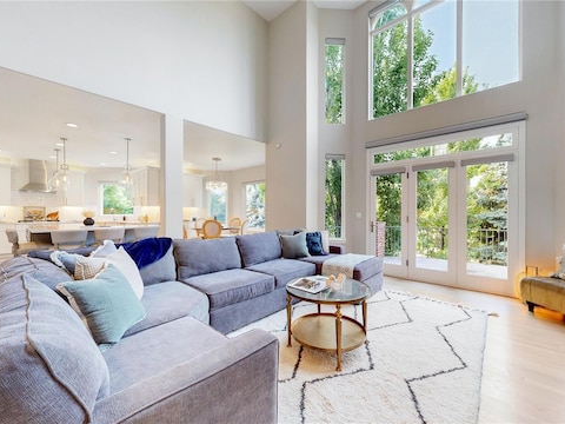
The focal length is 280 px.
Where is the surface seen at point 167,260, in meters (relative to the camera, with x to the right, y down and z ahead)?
(-1.09, 0.47, 2.71)

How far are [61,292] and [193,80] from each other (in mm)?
3887

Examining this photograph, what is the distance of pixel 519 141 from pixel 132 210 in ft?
32.5

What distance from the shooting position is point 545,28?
340 centimetres

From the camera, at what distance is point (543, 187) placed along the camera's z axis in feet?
11.2

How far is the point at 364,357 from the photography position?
7.05 ft

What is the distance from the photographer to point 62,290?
146cm

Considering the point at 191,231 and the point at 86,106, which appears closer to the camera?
the point at 86,106

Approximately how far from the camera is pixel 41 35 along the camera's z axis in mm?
3057

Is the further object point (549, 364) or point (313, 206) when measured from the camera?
point (313, 206)

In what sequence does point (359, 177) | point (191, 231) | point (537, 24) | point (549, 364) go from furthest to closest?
point (191, 231) → point (359, 177) → point (537, 24) → point (549, 364)

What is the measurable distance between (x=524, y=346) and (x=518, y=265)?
172 cm

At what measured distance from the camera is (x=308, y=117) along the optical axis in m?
5.13

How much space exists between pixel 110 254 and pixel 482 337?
3224mm

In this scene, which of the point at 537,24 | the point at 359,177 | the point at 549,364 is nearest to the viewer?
the point at 549,364

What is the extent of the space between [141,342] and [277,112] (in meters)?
4.88

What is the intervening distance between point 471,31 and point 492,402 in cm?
484

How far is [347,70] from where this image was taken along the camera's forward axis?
538 centimetres

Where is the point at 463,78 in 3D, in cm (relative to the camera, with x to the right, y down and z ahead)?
(277, -204, 413)

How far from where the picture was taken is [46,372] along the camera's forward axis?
738 millimetres

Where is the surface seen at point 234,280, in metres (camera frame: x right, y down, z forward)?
(-0.45, 0.66, 2.68)

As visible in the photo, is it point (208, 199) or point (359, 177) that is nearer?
point (359, 177)

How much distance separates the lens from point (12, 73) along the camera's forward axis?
295 centimetres
